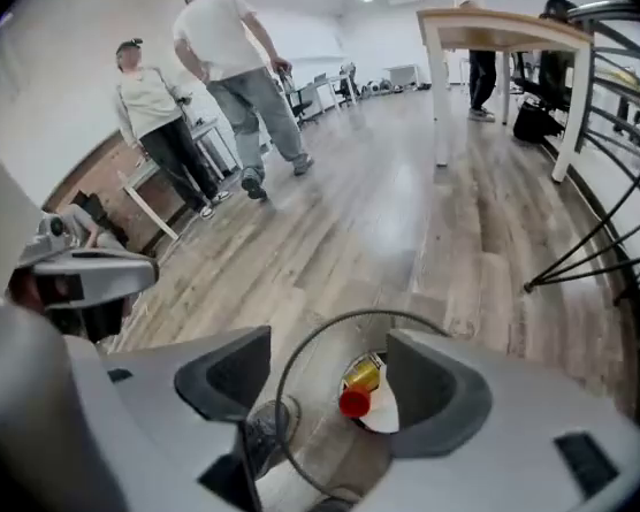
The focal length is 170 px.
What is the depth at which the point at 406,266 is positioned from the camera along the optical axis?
510 mm

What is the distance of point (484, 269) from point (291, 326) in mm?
619

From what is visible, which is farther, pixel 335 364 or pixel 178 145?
pixel 178 145

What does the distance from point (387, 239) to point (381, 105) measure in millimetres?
3325

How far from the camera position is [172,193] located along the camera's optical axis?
1839 mm

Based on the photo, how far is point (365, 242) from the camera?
24.89 inches

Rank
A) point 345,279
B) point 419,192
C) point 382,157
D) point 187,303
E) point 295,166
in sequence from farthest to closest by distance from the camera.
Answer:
1. point 295,166
2. point 382,157
3. point 187,303
4. point 419,192
5. point 345,279

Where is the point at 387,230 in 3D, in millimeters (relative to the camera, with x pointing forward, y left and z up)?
(627, -257, 96)

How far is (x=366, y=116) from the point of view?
1.989 m

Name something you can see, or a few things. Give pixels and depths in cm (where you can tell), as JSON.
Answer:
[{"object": "grey-brown plank floor", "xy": [390, 205], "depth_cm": 70.4}, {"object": "wood-topped table", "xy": [494, 21]}]

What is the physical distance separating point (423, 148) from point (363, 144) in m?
0.536

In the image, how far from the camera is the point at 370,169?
0.966 metres

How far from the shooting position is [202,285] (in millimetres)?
850

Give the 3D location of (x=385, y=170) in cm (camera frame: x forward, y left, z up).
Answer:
(89.7, -37.7, 49.4)

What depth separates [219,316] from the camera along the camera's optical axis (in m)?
0.668

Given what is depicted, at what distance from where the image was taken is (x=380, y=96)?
3350 mm

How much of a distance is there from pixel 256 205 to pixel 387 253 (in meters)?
1.033

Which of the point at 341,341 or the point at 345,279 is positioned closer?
the point at 341,341
